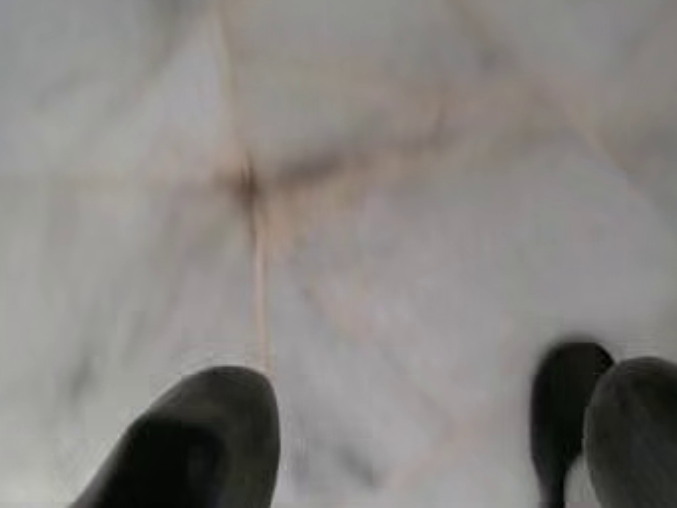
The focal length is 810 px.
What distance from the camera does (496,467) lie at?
647 mm

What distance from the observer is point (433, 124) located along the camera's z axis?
0.66 meters

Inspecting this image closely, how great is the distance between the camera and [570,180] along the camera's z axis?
0.64 metres

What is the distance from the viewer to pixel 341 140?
2.215 ft

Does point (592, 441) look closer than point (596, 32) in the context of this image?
Yes

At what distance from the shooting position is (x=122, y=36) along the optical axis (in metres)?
0.71

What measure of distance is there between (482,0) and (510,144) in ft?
0.38

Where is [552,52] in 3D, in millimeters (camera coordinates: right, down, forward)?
(169, -157, 651)

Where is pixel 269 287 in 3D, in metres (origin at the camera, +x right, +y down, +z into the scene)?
(-0.057, 0.030, 0.682)

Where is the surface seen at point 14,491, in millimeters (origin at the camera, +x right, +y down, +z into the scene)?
(-296, 217, 734)

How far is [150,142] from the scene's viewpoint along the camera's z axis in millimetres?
703

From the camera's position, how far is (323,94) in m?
0.68

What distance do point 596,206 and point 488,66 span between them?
0.14 metres

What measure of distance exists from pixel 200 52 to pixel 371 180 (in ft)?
0.58

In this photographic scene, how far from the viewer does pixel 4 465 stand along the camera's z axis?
73.6 centimetres

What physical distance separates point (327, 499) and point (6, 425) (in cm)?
30.1

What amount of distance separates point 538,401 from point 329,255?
0.681ft

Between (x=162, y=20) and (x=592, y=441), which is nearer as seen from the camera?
(x=592, y=441)

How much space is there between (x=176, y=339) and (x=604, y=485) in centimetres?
62.5

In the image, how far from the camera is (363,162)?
67.2 cm

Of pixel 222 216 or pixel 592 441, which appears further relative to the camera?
pixel 222 216
